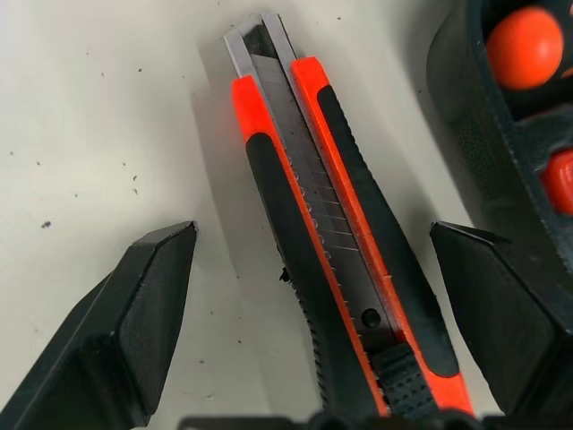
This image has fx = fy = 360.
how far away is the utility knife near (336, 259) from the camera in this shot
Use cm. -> 9.3 centimeters.
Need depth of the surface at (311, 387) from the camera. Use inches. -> 3.8 inches.
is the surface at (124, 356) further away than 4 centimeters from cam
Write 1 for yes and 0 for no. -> 1
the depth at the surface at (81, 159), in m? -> 0.101 meters.
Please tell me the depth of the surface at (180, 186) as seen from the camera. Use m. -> 0.102 meters.
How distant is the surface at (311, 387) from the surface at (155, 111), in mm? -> 91 millimeters.
